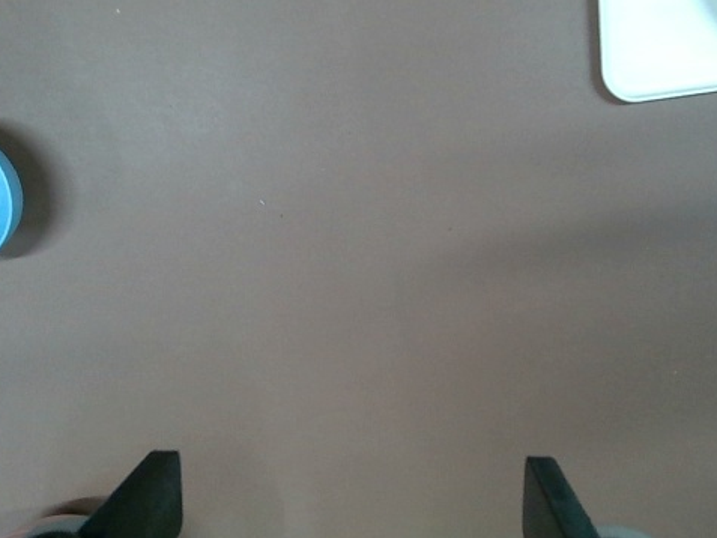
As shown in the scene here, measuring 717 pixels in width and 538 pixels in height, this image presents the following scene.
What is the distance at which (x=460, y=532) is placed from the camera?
675 mm

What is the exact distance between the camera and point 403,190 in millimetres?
582

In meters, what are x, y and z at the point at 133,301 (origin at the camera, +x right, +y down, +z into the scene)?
(-0.232, 0.033, 0.614)

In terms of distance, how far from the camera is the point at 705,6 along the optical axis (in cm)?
53.3

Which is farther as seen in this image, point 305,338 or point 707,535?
point 707,535

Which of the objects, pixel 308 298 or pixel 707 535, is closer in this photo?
pixel 308 298

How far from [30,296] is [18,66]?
226 millimetres

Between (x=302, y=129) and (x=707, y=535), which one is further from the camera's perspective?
(x=707, y=535)

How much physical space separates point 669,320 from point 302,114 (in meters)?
0.441

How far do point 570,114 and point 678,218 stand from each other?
0.159 m

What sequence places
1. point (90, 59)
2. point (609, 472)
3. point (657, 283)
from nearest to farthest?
point (90, 59), point (657, 283), point (609, 472)

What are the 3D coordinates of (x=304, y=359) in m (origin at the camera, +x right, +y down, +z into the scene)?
(-0.057, 0.097, 0.626)

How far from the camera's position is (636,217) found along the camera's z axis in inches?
22.95

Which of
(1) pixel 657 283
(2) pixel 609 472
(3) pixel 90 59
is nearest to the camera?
(3) pixel 90 59

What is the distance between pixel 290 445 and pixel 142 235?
10.84 inches

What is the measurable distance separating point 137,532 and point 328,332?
1.611 ft

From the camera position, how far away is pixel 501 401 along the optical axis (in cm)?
63.5

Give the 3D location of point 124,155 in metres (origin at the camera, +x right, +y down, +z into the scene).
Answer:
(-0.228, -0.111, 0.578)

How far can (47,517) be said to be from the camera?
2.182ft

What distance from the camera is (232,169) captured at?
0.580m

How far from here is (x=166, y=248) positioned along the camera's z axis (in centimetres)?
59.9

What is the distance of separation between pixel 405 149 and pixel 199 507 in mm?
460

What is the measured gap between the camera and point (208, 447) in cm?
65.2
